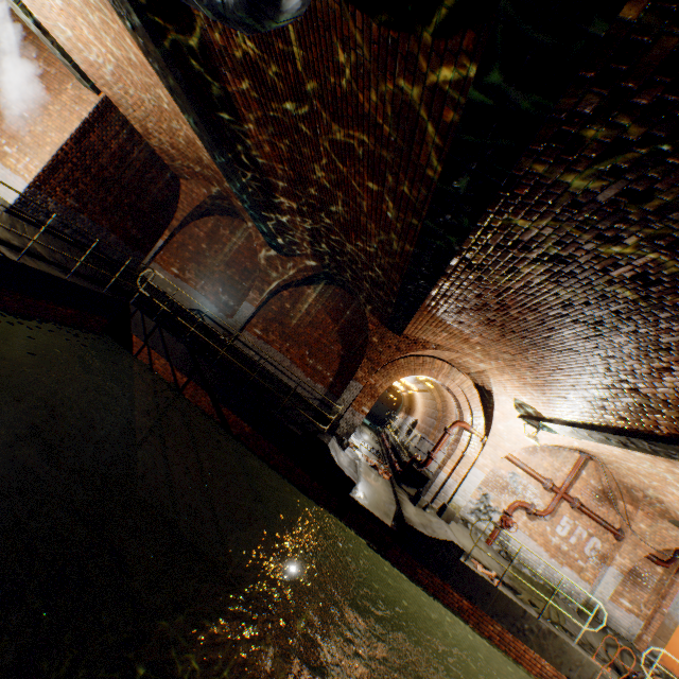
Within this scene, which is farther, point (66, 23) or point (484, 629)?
point (484, 629)

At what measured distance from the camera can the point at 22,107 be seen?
907 centimetres

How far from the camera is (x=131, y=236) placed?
40.2ft

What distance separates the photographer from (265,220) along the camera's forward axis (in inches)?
383

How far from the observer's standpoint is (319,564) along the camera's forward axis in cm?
962

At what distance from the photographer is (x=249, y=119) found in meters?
5.61

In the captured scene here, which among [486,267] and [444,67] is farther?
[486,267]

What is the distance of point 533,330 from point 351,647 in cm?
946

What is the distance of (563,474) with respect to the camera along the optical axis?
37.4 ft

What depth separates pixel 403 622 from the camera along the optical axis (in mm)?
9078

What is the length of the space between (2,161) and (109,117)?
2.92 meters

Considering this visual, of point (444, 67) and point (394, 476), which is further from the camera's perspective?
point (394, 476)

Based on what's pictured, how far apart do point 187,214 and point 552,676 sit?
18.2m

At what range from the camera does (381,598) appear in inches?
362

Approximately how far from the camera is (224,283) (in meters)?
13.2

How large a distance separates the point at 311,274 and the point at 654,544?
45.9 feet

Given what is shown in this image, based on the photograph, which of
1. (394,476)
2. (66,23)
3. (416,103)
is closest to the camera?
(416,103)

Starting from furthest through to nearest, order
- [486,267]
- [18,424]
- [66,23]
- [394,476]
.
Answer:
1. [394,476]
2. [18,424]
3. [66,23]
4. [486,267]

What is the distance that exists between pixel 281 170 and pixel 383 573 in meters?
10.4

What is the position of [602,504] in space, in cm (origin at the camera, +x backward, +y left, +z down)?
(-1118, -865, 543)

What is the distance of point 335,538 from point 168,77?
1101 centimetres

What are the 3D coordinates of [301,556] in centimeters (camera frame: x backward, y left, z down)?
(-968, 107, 619)

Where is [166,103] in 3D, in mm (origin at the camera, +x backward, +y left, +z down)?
(-7684, 3926, -5342)
